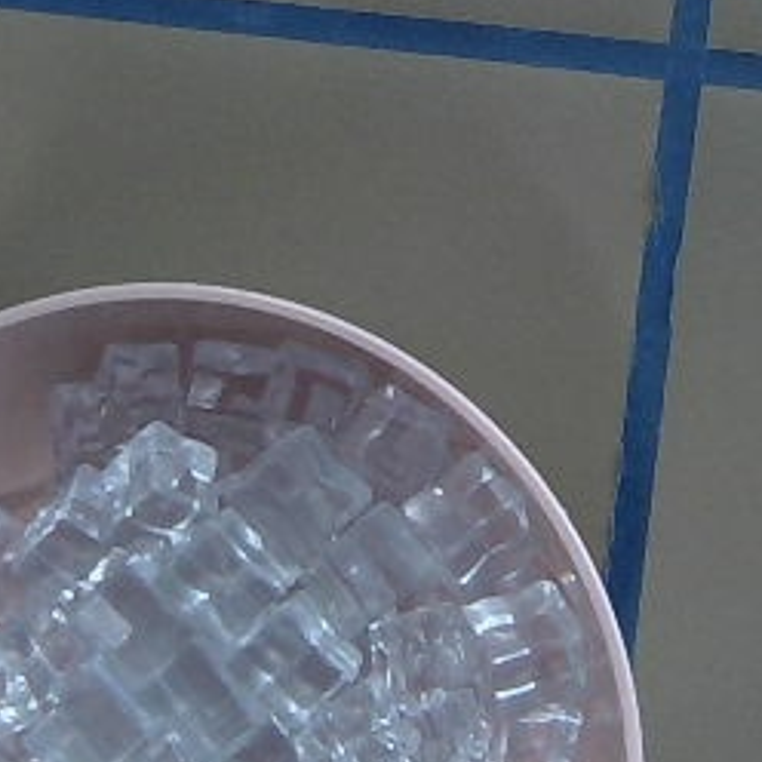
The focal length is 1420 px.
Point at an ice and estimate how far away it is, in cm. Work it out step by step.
Position in the image: (394, 434)
Edges: (360, 404), (436, 480)
Apparent size = sqrt((436 - 360)**2 + (480 - 404)**2) = 107 px
Real size ~ 2.5 cm
Distance from the camera = focal length * real size / apparent size = 1420 * 2.5 / 107 = 33.2 cm
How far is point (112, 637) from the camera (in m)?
0.338
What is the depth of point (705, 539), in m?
0.384
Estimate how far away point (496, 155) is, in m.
0.392
